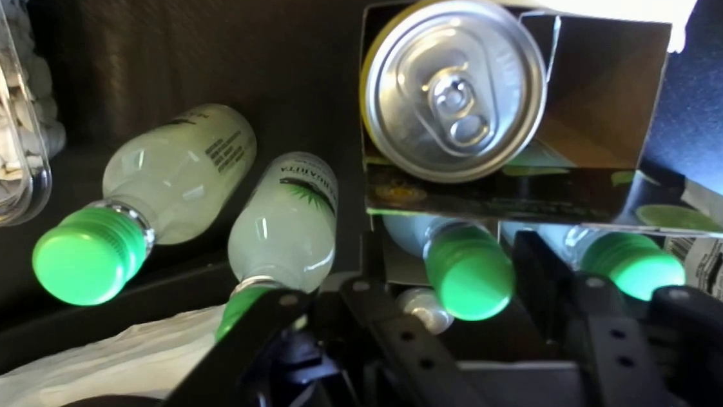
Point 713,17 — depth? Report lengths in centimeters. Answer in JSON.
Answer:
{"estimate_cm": 27.9}
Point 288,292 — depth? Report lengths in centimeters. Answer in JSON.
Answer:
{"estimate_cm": 11.9}
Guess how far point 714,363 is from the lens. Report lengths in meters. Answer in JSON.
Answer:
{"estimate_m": 0.110}
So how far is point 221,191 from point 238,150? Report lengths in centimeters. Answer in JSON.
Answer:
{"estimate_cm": 3.9}
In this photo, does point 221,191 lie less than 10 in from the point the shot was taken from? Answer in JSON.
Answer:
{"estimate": true}
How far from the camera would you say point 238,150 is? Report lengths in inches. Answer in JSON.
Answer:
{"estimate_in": 9.6}
